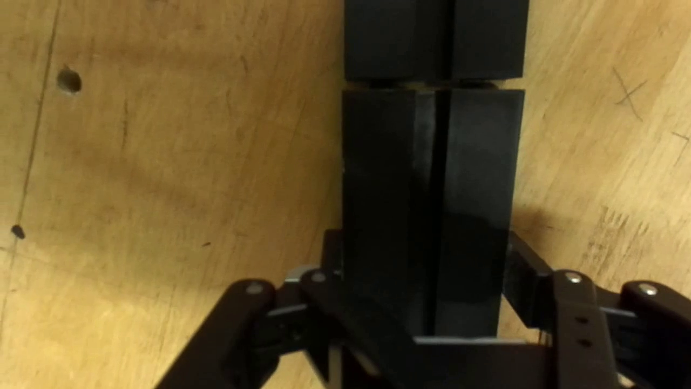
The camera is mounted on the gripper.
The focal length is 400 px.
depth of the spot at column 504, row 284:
6.0 in
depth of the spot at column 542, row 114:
6.2 in
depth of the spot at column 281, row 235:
6.7 in
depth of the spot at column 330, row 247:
5.6 in
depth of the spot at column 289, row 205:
6.6 in
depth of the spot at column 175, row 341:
7.2 in
